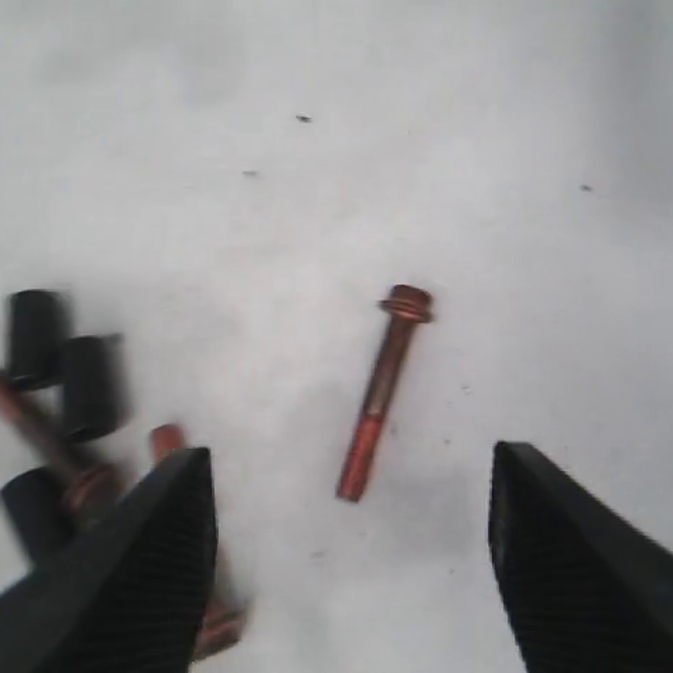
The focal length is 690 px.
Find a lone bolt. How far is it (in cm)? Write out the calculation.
Pixel: (384, 391)
Endpoints: (362, 497), (412, 287)
Span in pixels = sqrt((412 - 362)^2 + (497 - 287)^2) = 216 px
Actual span: about 8.2 cm
Depth = focal length * actual span / span in pixels = 690 * 8.2 / 216 = 26.2 cm
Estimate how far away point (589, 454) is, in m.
0.247
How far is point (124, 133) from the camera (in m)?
0.330
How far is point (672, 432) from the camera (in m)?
0.245
